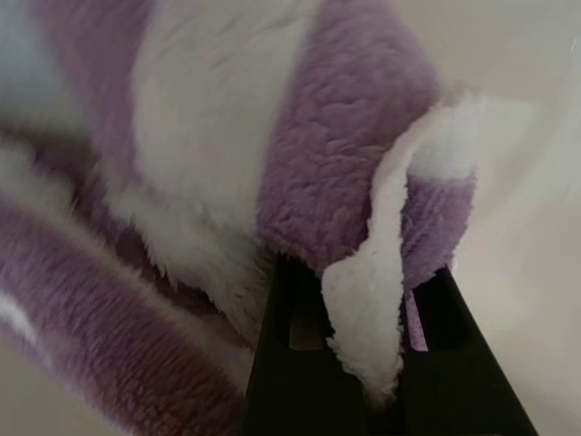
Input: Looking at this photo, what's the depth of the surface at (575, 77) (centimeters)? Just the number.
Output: 19.8
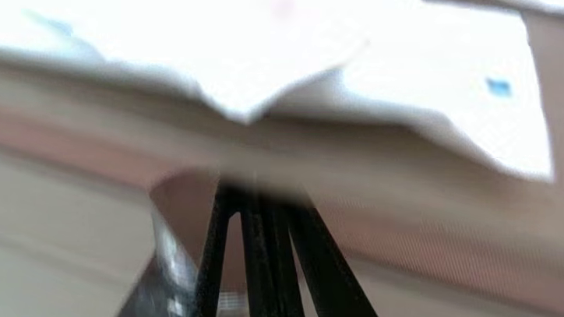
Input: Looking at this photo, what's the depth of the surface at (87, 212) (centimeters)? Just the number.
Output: 31.1
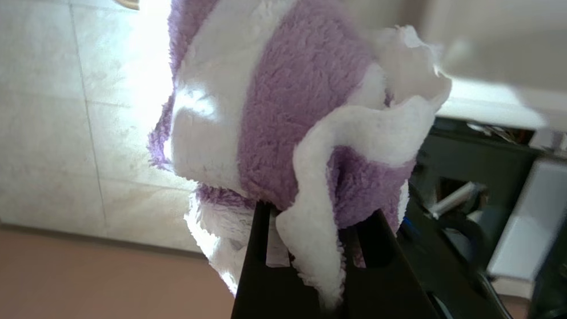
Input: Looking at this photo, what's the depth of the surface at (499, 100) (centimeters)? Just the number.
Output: 27.8
